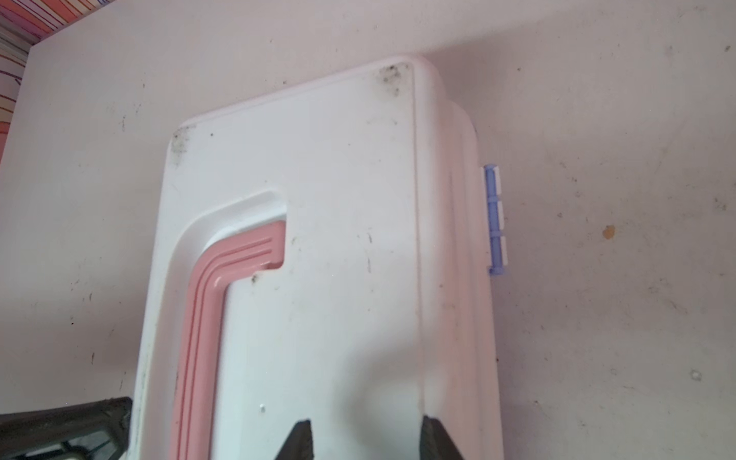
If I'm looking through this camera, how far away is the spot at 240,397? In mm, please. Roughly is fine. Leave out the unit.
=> 127
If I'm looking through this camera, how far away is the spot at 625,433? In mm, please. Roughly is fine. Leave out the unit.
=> 177
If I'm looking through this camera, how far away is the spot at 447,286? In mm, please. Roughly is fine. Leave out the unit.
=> 108
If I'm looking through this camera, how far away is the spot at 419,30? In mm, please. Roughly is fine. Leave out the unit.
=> 289
